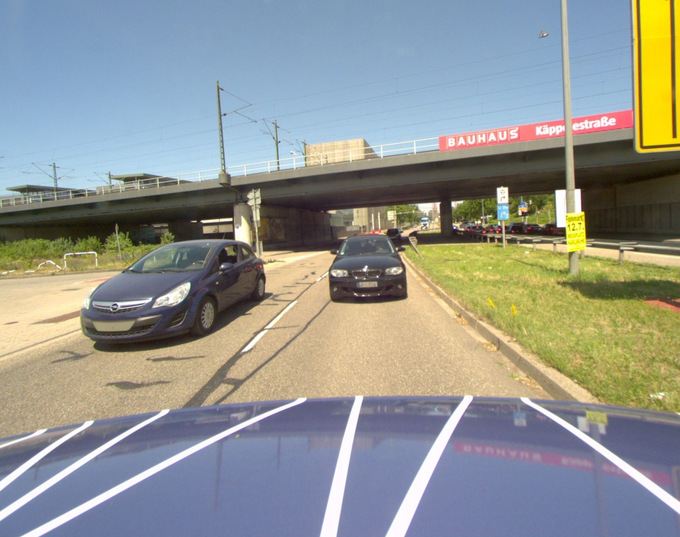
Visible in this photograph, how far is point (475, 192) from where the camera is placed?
33.5m

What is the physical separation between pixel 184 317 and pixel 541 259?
13030mm

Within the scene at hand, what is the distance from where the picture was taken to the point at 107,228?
62759 millimetres

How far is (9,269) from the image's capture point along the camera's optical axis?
23481mm

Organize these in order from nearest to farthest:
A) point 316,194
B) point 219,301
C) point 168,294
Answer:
point 168,294, point 219,301, point 316,194

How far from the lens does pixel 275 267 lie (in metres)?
16.8

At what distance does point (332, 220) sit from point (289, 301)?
172 ft

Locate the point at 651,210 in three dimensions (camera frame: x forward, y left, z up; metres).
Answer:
(24.91, -25.89, 4.78)

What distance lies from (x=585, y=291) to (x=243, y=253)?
7482 mm

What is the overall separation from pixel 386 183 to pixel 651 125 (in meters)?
21.9

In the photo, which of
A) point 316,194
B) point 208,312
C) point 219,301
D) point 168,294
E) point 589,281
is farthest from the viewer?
point 316,194

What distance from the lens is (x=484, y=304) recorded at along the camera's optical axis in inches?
233

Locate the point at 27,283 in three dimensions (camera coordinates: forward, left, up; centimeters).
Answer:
(1720, 1541, -63)

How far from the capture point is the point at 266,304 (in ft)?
26.0

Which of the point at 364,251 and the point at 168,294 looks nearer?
the point at 168,294

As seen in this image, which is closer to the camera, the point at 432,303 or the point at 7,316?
the point at 432,303

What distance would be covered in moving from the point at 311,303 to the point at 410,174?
19401 millimetres

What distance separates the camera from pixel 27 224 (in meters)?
49.6

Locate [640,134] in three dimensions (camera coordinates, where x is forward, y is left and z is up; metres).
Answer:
(3.93, -4.04, 1.79)

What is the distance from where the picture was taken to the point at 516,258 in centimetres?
1388

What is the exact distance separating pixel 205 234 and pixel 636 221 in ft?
223

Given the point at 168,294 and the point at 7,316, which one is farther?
the point at 7,316

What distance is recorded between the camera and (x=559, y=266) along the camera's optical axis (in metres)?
10.3
